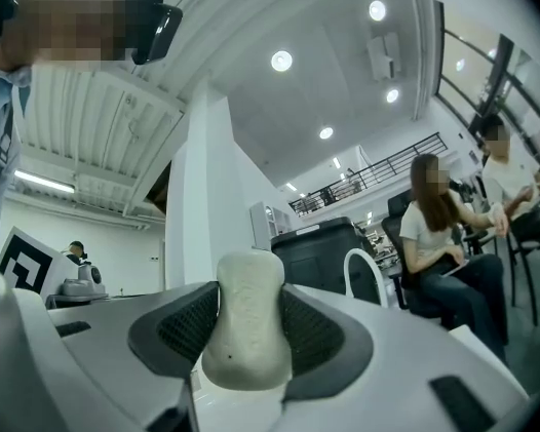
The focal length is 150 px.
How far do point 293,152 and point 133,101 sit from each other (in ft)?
16.667

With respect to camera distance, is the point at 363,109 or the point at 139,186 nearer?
the point at 139,186

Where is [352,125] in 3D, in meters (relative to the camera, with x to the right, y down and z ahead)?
(2.744, -2.872, 4.399)

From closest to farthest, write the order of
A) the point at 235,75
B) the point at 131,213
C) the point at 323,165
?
the point at 235,75, the point at 131,213, the point at 323,165

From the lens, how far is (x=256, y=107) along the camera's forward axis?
3.653m

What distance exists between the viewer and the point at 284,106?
375.5cm

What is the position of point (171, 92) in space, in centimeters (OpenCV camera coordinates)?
(-94.9, -125.1, 111.7)

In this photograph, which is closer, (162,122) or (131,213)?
(162,122)

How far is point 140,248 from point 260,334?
4.357 metres

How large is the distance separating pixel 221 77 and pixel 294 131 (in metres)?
4.100

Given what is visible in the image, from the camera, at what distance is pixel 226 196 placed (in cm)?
70.0

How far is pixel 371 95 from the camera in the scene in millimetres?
3511

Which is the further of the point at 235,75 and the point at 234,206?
the point at 235,75

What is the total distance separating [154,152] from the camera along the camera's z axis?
1500mm

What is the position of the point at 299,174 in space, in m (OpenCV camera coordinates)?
(1.147, -1.578, 5.915)

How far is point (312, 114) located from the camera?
13.437ft

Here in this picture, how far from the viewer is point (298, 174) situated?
19.502 ft

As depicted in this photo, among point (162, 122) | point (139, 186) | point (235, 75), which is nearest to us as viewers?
point (235, 75)

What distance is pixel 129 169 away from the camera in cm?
179.8

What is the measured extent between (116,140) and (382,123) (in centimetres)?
662.7

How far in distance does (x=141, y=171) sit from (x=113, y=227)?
7.253ft

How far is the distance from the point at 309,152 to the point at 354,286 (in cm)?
544.7

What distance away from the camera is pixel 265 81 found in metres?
3.042
